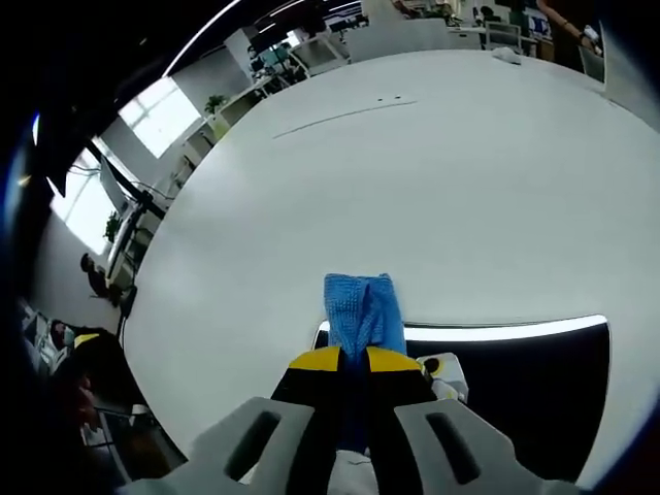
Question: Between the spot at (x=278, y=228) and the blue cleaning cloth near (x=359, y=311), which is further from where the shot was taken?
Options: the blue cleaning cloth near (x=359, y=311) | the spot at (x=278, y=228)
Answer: the spot at (x=278, y=228)

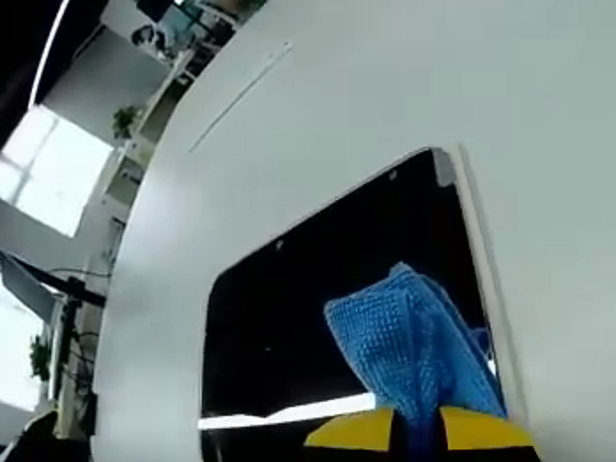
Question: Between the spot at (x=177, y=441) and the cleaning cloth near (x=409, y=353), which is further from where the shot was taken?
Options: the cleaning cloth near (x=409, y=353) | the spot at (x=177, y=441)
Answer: the spot at (x=177, y=441)

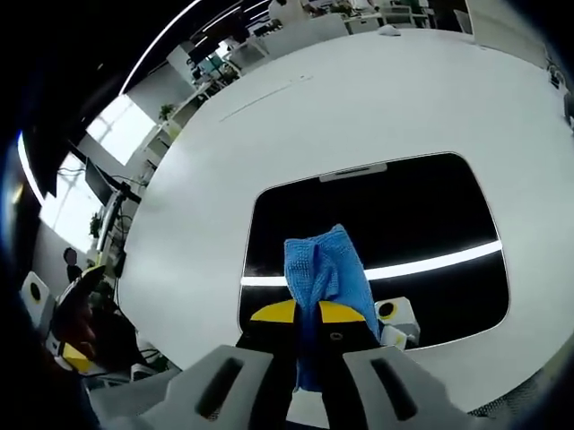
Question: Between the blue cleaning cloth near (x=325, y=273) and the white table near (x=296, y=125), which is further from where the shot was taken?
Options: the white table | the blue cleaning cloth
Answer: the white table

